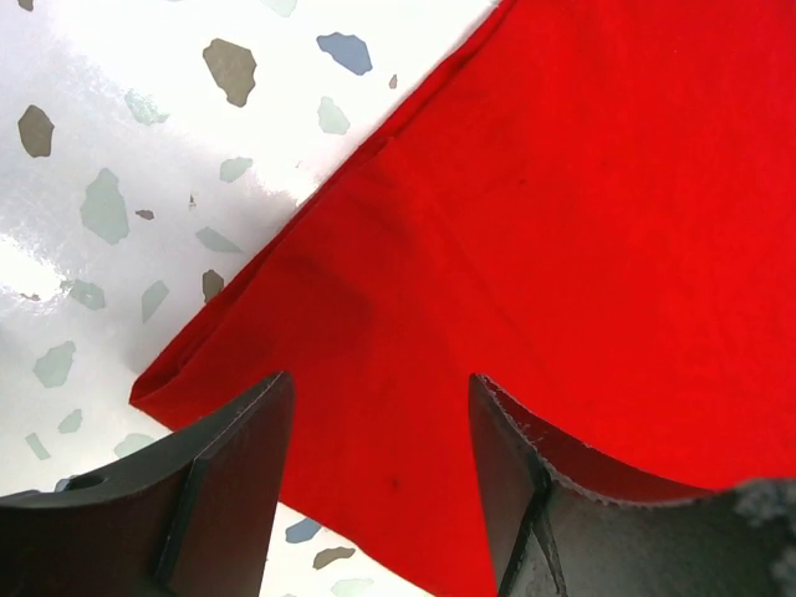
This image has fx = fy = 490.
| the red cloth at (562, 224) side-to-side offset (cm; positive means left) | -7.8 |
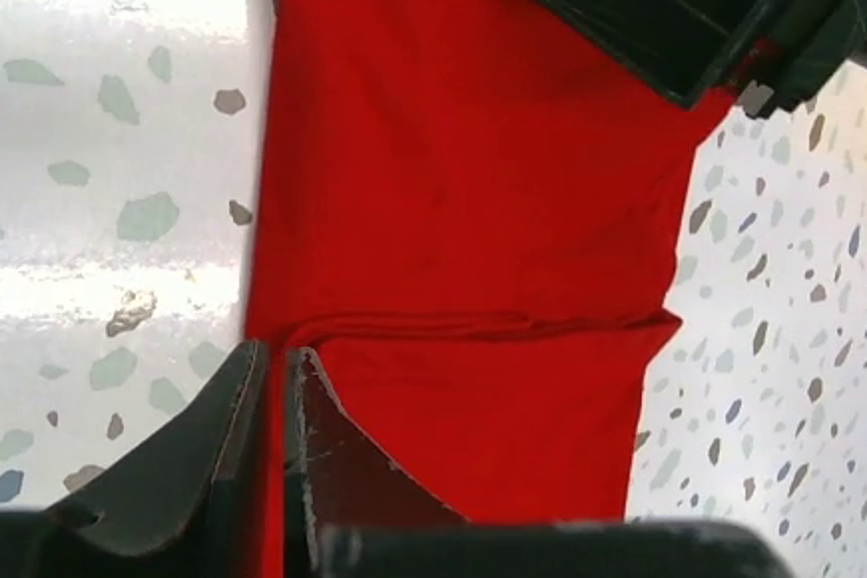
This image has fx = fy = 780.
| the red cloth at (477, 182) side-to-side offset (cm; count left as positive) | -6.6 |
